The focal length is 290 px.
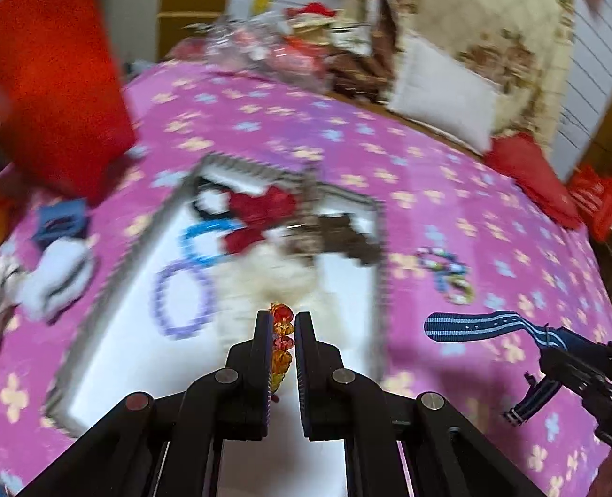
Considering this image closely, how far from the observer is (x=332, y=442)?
0.609 ft

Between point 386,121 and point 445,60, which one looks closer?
point 386,121

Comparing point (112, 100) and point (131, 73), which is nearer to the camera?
point (112, 100)

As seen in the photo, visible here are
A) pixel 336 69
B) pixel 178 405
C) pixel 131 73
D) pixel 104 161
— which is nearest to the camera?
pixel 178 405

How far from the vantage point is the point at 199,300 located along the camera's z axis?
236 millimetres

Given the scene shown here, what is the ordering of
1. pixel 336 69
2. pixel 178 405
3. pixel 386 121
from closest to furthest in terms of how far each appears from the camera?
1. pixel 178 405
2. pixel 386 121
3. pixel 336 69

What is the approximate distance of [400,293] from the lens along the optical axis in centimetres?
30.5

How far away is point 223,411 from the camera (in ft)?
0.210

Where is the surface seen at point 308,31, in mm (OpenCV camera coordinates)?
(28, -745, 791)

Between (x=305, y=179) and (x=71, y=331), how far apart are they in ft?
0.920

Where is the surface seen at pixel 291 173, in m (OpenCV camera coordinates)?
(-0.016, -0.090, 0.338)

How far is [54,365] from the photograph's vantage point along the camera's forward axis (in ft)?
0.513

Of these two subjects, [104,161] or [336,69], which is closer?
[104,161]

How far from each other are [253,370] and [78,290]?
0.730ft

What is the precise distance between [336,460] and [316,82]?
2.725 ft

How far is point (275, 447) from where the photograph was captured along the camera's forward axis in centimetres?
17.5

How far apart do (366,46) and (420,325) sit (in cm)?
90.3

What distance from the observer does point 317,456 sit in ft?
0.578

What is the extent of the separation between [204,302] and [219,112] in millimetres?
399

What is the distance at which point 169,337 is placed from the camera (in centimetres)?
20.7

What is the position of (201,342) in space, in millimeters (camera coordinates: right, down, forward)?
(-83, 76, 213)

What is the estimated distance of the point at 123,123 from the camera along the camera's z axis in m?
0.257

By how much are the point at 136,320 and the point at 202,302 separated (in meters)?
0.061
